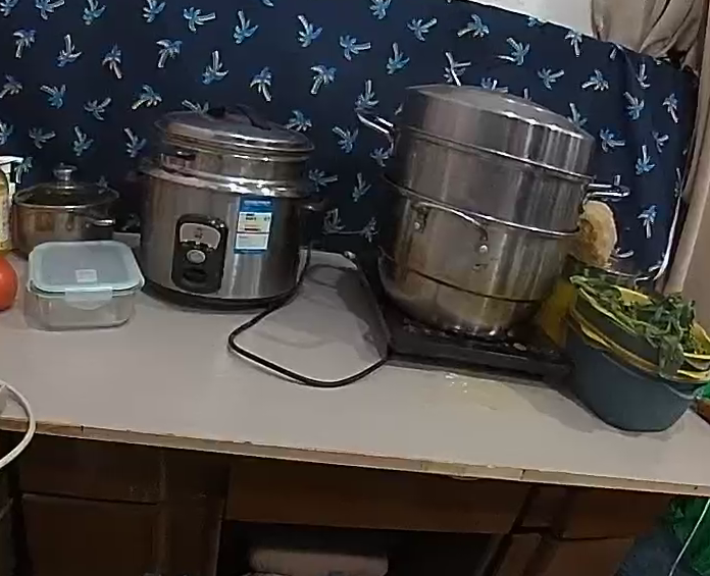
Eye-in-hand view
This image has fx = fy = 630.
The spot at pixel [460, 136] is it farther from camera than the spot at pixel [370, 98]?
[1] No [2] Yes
[1] No
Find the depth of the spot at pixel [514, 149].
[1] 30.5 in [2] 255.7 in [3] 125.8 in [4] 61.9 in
[1] 30.5 in
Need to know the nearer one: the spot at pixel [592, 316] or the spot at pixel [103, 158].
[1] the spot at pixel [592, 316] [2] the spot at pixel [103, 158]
[1] the spot at pixel [592, 316]
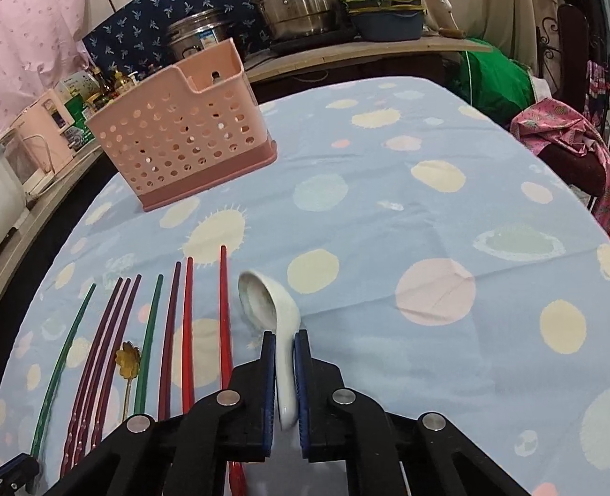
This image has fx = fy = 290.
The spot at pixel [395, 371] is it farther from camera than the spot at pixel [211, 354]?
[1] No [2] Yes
[1] No
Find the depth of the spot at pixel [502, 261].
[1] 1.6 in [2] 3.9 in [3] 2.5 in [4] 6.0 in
[4] 6.0 in
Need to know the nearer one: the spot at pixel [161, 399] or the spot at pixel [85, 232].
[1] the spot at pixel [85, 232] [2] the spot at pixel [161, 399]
[2] the spot at pixel [161, 399]
